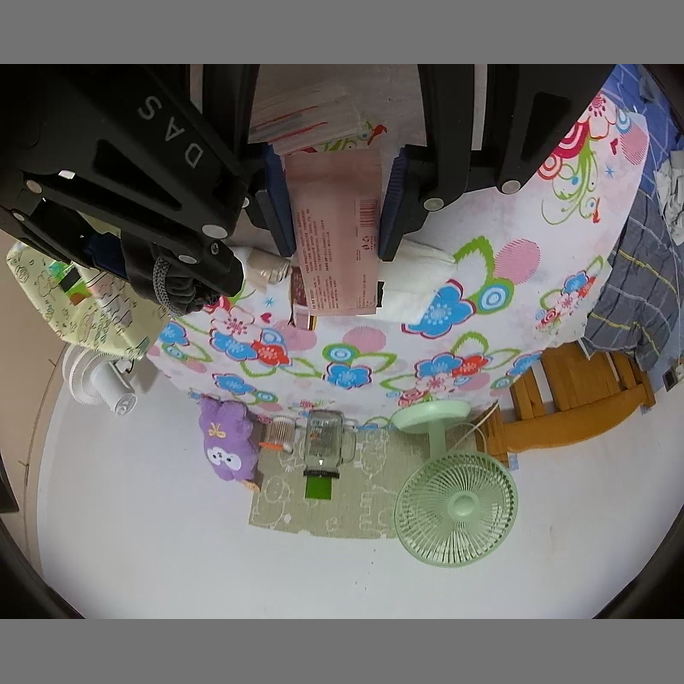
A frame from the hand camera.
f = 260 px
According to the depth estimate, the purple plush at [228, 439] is 49.8 cm from the camera.
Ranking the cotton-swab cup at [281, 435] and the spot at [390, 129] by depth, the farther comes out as the cotton-swab cup at [281, 435].
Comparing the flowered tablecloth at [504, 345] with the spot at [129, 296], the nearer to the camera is the spot at [129, 296].
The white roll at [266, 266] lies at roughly 22.1 cm from the camera.
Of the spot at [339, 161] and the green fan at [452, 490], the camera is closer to the spot at [339, 161].
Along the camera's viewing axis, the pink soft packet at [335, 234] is 11.2 cm out.
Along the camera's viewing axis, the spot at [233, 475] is 52.4 cm out.
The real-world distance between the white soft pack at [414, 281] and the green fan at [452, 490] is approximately 34.2 cm.
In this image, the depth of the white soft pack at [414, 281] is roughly 21.2 cm.
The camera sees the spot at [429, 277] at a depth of 20.8 cm.
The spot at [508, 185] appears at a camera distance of 6.1 cm.
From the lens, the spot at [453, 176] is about 6.2 cm away.
